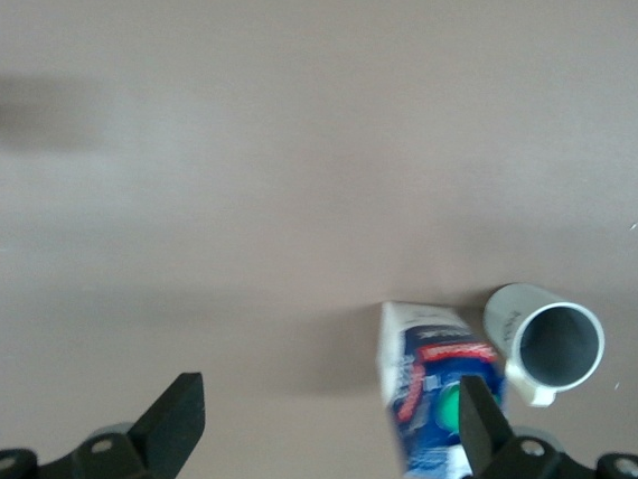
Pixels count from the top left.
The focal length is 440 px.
Q1. How far would my fingertips travel in a straight line to get to the cup? (in cm) Number only.
A1. 37.3

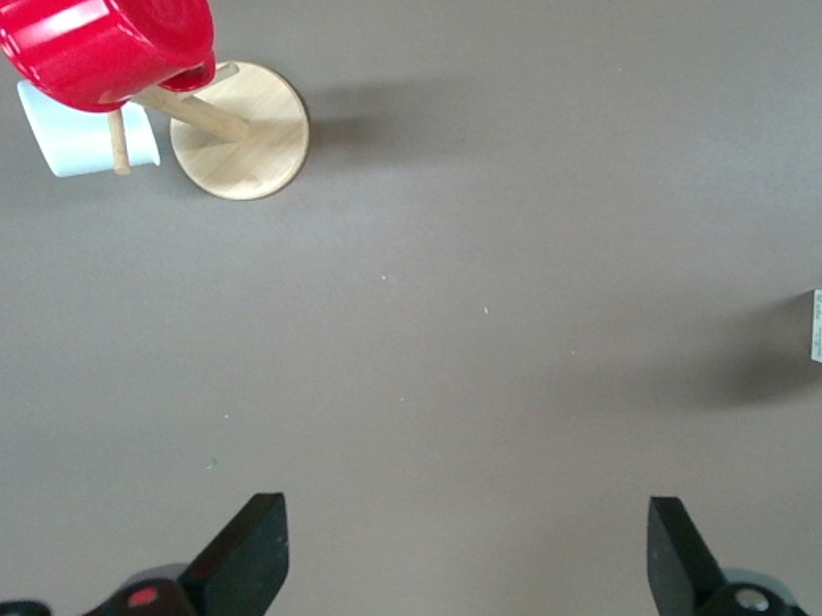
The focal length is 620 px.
Q2. How far would my fingertips travel in a straight line to get to the cup at [73, 136]? (in cm) Number only.
A2. 41.2

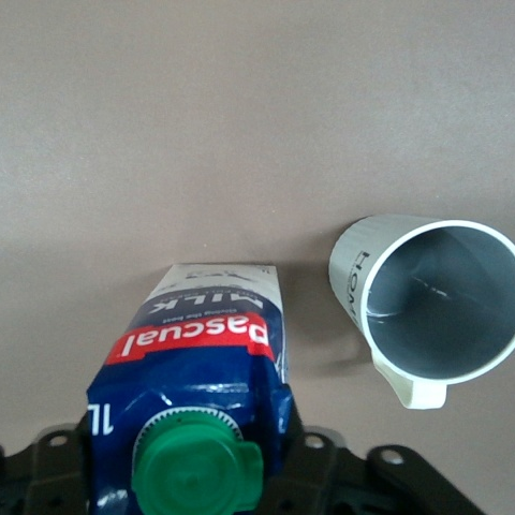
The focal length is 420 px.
Q3. How far would my fingertips travel in a straight line to get to the cup? (in cm) Number only.
A3. 19.2

